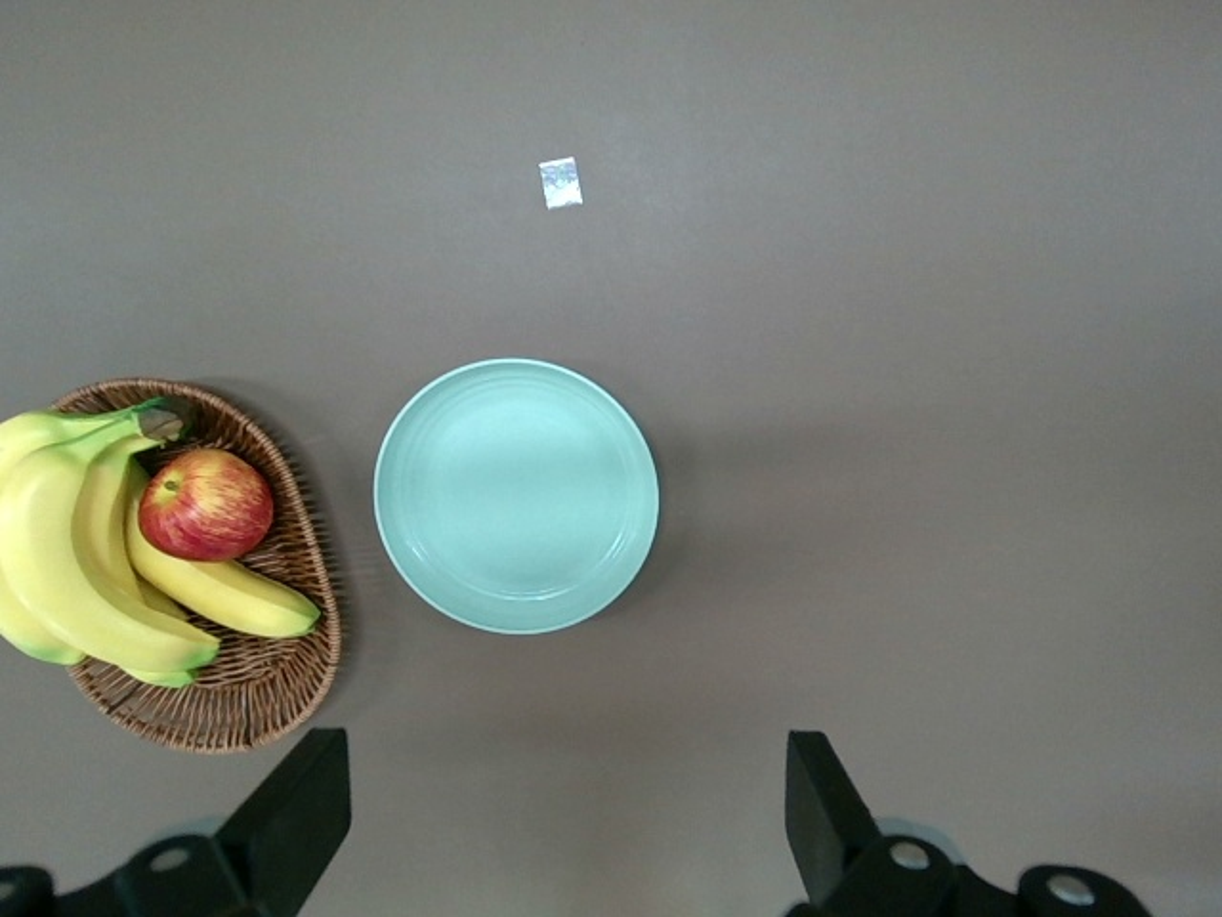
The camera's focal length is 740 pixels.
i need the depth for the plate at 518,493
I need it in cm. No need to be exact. 53 centimetres
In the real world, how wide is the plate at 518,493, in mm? 198 millimetres
